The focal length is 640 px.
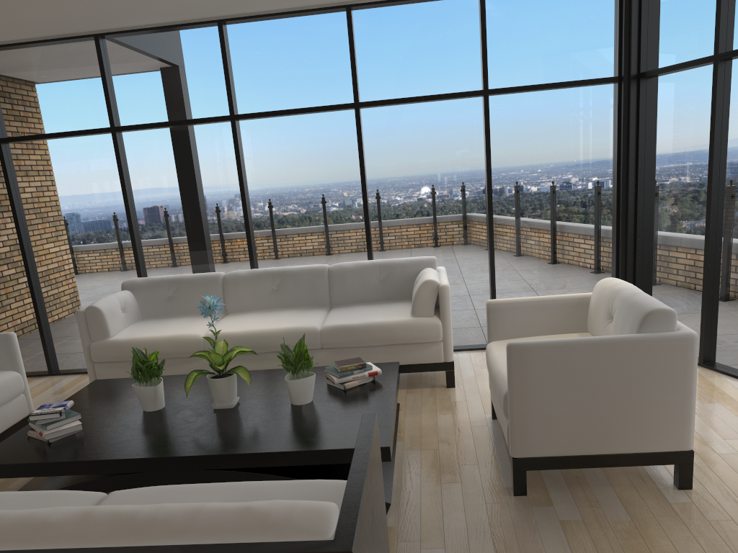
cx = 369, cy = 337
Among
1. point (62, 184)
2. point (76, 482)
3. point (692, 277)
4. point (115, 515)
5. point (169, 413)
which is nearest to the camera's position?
point (115, 515)

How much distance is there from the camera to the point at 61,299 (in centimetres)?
557

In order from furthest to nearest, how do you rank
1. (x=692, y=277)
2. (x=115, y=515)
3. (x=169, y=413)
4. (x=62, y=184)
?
(x=62, y=184), (x=692, y=277), (x=169, y=413), (x=115, y=515)

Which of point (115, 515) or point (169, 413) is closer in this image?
point (115, 515)

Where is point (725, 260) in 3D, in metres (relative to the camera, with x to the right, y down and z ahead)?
(2.36, -0.51, 4.21)

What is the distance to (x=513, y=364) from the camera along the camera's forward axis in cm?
283

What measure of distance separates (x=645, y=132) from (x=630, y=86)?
1.14ft

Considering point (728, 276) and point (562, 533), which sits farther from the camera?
point (728, 276)

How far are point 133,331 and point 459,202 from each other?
2.71m

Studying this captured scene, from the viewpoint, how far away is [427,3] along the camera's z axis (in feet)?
15.5

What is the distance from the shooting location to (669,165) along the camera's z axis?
455 centimetres

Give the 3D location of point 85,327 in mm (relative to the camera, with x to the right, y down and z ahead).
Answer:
(-2053, -74, 4606)

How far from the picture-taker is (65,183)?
530 cm

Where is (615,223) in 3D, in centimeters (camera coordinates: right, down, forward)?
(194, -89, 499)

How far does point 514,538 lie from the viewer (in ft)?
8.75

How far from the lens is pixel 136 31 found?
4.89 m

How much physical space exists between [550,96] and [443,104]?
0.80 meters

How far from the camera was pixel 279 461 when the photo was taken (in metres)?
2.89

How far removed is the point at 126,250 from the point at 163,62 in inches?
60.9

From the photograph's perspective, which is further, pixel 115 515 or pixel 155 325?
pixel 155 325

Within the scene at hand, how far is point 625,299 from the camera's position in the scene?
309cm

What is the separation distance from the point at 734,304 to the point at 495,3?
273 centimetres

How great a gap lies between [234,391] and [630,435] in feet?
6.63
